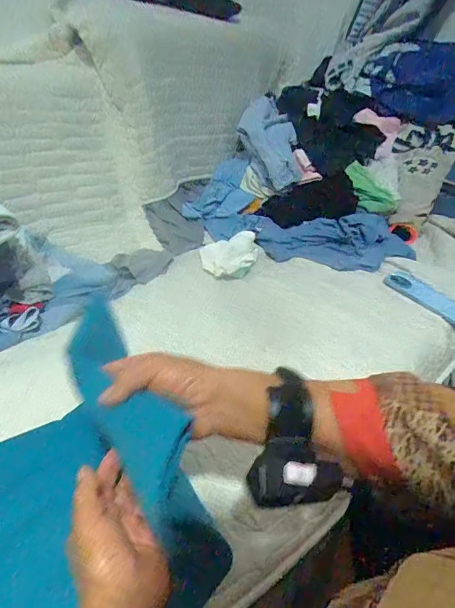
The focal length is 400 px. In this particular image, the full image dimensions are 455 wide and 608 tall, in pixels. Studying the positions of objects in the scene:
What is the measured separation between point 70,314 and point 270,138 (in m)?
0.701

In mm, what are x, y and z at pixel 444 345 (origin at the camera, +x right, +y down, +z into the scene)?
(404, 78, 752)

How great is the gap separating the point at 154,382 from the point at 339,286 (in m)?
0.584

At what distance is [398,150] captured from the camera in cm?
108.2

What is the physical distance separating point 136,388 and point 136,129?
2.375ft

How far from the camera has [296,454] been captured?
1.022 ft

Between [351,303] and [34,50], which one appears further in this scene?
[34,50]

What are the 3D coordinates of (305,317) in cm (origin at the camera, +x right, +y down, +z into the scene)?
(14.8, 2.6, 76.9)

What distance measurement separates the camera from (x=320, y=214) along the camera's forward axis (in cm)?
100.6

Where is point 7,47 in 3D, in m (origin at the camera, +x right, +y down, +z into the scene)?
(-0.486, -0.565, 0.889)

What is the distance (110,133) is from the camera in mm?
846

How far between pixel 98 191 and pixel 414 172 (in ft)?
2.503

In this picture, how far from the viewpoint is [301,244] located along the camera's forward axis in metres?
0.929

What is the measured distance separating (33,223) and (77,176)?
0.129 meters

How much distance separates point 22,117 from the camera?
2.391ft

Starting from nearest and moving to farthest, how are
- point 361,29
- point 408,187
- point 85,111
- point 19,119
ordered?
point 19,119 < point 85,111 < point 408,187 < point 361,29

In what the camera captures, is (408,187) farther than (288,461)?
Yes

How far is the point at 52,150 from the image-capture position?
2.552 ft

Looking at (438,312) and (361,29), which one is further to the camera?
(361,29)

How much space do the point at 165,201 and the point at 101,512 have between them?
73.7 cm

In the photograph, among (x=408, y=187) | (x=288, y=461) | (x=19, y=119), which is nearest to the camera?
(x=288, y=461)

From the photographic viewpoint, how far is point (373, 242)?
919mm

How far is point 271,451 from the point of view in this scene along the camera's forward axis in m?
0.311
